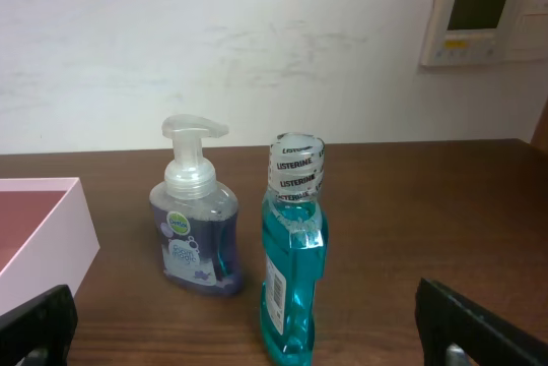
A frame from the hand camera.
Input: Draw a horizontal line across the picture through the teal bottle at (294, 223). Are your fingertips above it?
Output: No.
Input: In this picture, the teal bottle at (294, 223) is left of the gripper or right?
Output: Right.
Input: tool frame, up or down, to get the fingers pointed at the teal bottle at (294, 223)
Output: Down.
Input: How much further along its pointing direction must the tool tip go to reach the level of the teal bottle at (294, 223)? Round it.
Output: 9cm.
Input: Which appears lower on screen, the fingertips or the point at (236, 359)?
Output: The point at (236, 359).
